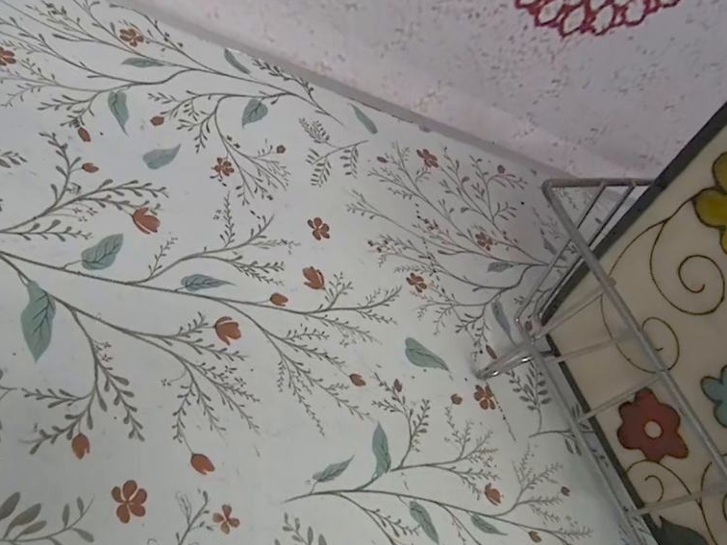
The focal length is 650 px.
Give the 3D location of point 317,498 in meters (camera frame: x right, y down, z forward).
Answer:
(-0.025, 0.105, 0.312)

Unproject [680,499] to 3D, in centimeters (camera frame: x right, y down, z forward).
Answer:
(15.8, 11.2, 36.3)

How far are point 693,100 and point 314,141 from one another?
378 millimetres

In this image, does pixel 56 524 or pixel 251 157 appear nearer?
pixel 56 524

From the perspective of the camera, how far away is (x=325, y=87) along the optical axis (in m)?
0.51

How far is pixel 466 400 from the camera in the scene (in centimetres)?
41.0

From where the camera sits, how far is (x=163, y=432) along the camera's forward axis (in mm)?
285

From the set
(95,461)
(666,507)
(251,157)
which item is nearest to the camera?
(95,461)

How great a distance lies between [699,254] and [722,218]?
0.77 inches

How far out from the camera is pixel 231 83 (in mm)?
457

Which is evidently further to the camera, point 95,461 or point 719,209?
point 719,209

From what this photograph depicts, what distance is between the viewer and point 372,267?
429 mm

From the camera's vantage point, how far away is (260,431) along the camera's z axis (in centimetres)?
31.5

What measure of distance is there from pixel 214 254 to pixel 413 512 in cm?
17.1

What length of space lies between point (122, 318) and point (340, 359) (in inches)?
5.00

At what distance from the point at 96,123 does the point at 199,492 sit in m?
0.21

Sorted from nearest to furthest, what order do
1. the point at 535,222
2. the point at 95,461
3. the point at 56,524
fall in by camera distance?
the point at 56,524
the point at 95,461
the point at 535,222

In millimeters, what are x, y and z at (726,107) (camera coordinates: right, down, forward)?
(140, -60, 304)

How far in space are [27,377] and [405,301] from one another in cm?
24.1

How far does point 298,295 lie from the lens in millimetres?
380

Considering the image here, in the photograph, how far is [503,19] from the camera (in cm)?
56.6

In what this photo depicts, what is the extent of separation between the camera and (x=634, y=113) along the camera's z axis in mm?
662

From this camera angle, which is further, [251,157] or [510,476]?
[251,157]
